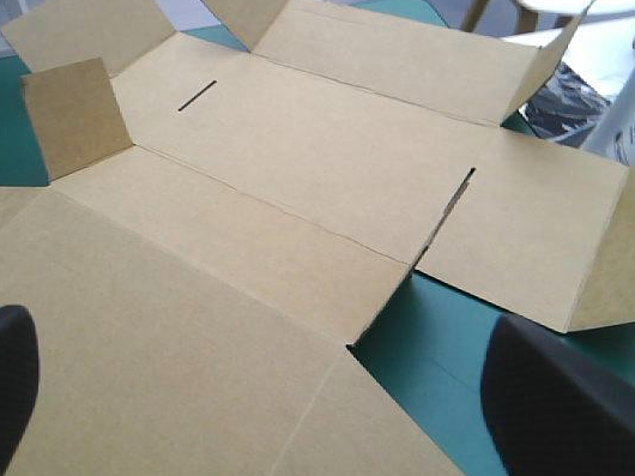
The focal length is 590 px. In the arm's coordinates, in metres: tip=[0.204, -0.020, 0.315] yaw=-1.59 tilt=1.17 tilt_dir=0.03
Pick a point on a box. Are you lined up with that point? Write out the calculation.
Box: at (268, 175)
Going straight down, the gripper lands: below the picture
Gap right in the picture ≈ -0.015 m
Gap up in the picture ≈ 0.312 m
Picture right, in the arm's axes = (cos(yaw), sin(yaw)) = (cos(-1.59), sin(-1.59)) = (-0.019, -1.000)
Picture up, in the arm's axes = (-sin(yaw), cos(yaw)) = (1.000, -0.019)
Move = gap right * picture right + gap up * picture up = -0.015 * (-0.019, -1.000) + 0.312 * (1.000, -0.019) = (0.312, 0.009) m
Goal = tip + move = (0.204, -0.020) + (0.312, 0.009) = (0.516, -0.011) m
Length of the move = sqrt(0.312^2 + 0.009^2) = 0.312 m
Lined up (within 0.02 m)? 0.312 >= 0.02, so no
